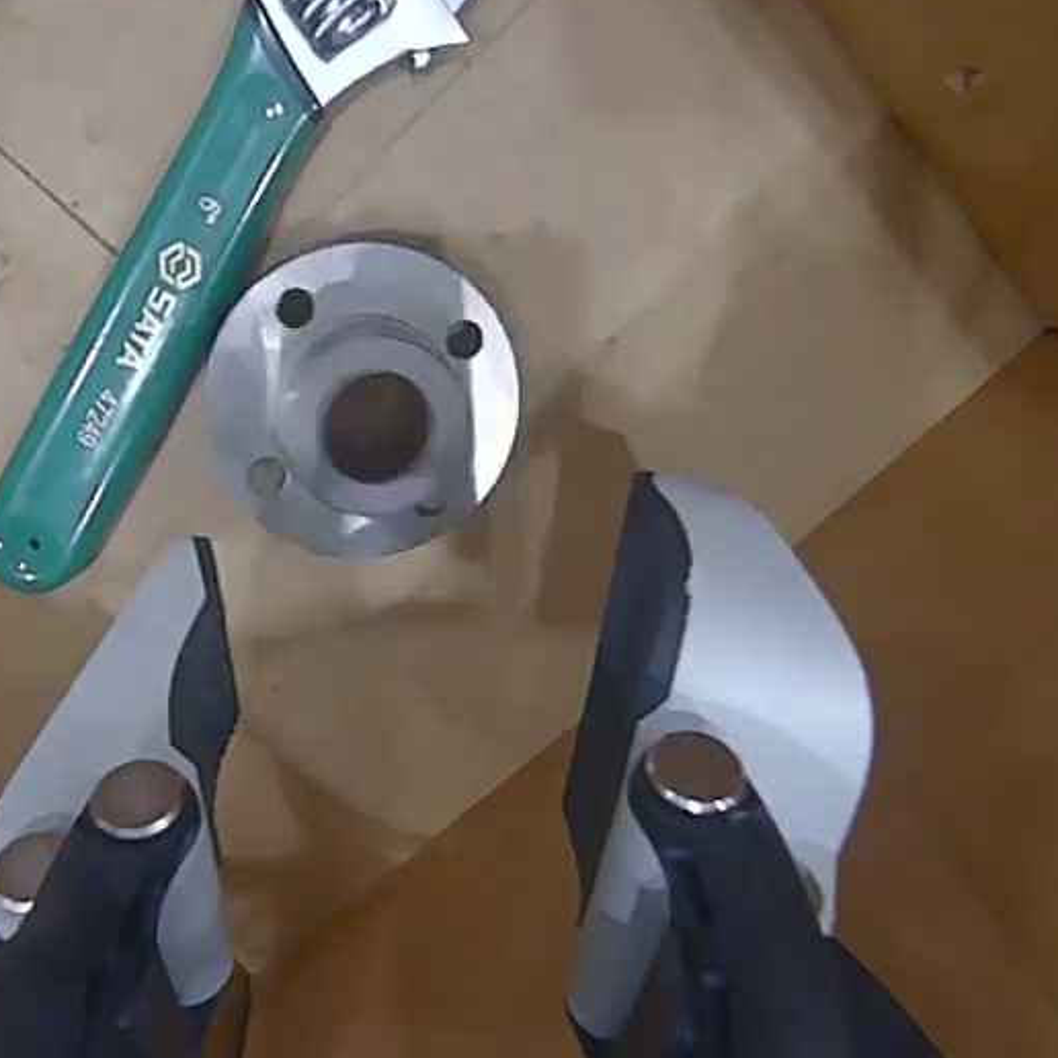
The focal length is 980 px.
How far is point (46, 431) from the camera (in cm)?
17.1
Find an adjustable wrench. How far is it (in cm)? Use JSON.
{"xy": [214, 277], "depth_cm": 16.0}
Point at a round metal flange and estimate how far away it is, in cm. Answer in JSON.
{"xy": [361, 398], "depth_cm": 16.6}
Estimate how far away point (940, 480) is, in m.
0.17
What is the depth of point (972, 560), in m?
0.16
